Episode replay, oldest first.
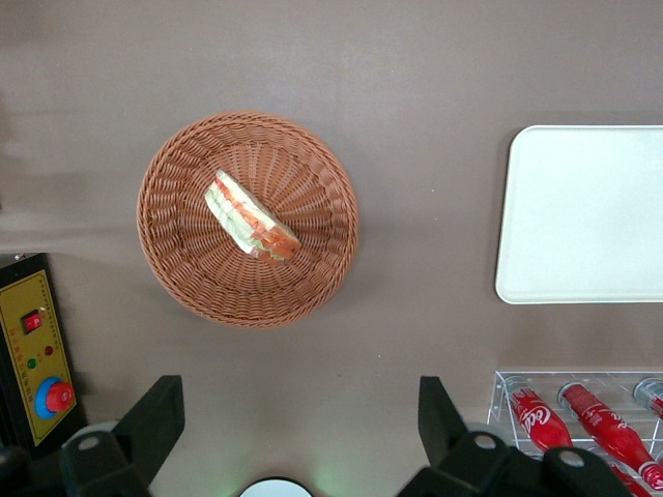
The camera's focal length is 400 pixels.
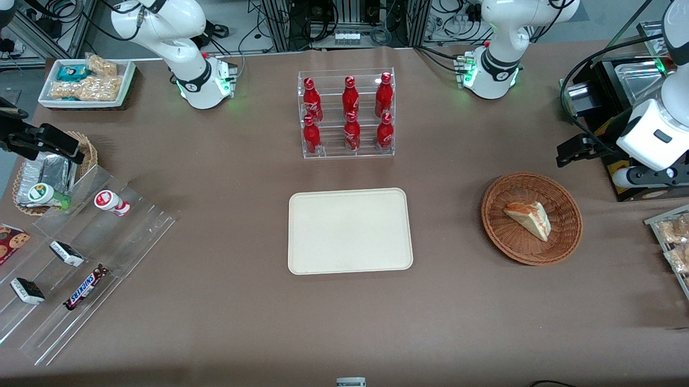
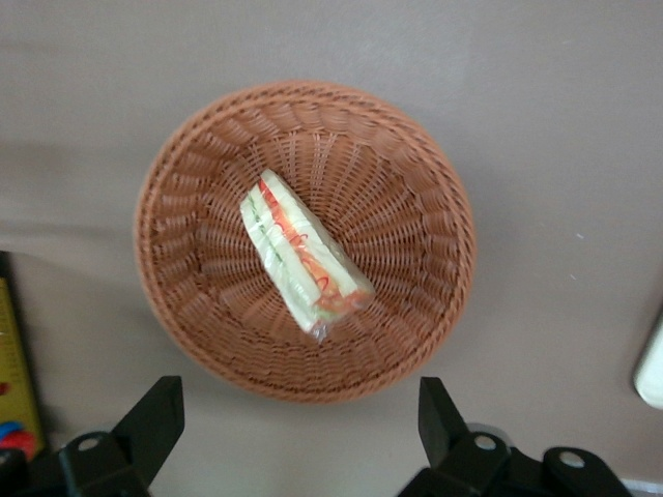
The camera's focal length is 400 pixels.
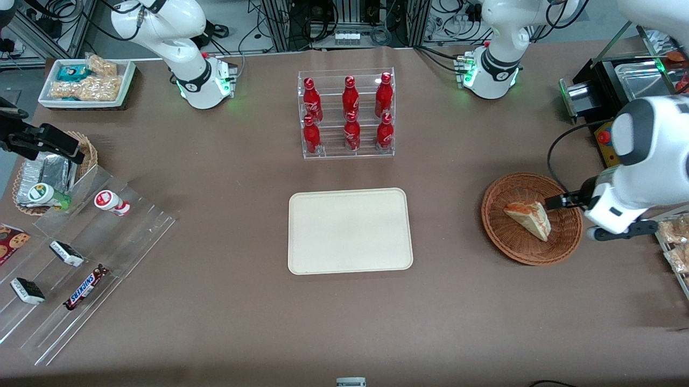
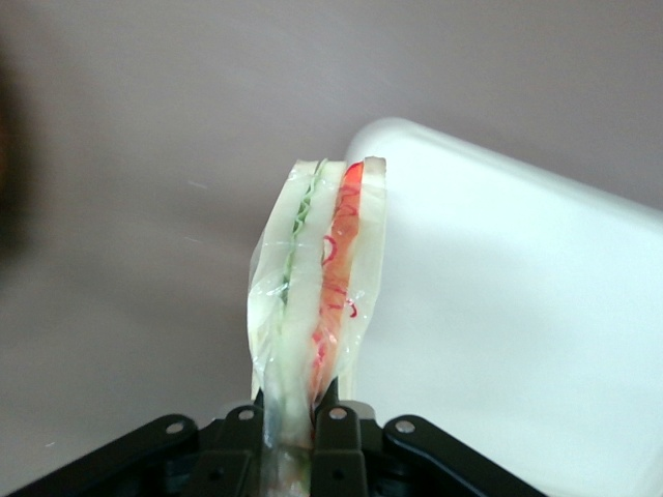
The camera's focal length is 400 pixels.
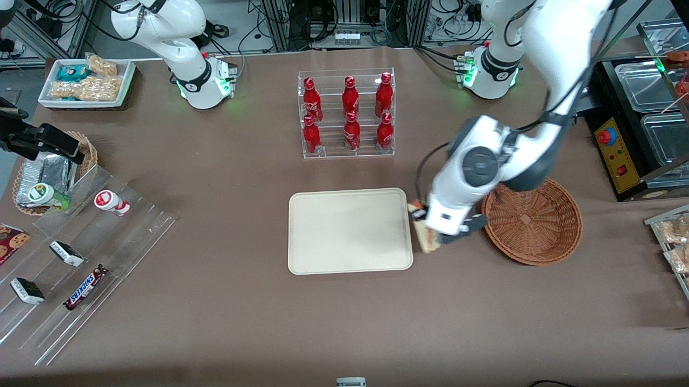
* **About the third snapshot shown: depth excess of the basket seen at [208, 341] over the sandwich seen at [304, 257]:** 9.3 centimetres
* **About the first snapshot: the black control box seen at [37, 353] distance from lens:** 56.1 centimetres
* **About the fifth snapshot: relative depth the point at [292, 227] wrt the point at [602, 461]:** -20.6 centimetres
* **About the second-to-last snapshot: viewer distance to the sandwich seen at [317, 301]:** 14.2 centimetres
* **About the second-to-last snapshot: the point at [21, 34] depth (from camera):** 27.0 centimetres
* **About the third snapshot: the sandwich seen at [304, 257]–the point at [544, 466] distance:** 22.2 centimetres
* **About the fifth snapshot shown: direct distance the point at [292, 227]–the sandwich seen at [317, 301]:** 3.9 centimetres
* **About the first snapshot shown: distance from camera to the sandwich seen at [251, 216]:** 48.0 centimetres
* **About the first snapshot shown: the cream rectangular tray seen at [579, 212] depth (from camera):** 59.1 centimetres
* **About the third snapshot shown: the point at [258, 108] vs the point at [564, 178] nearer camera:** the point at [258, 108]
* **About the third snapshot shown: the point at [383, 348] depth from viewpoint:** 39.6 centimetres
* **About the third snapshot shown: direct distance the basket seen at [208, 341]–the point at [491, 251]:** 29.0 centimetres
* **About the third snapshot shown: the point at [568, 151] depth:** 35.5 centimetres
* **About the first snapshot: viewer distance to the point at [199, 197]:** 56.3 centimetres
